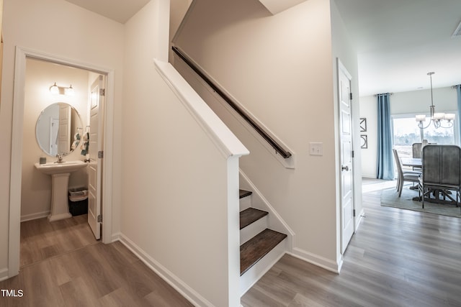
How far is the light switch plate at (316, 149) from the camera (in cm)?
199.6
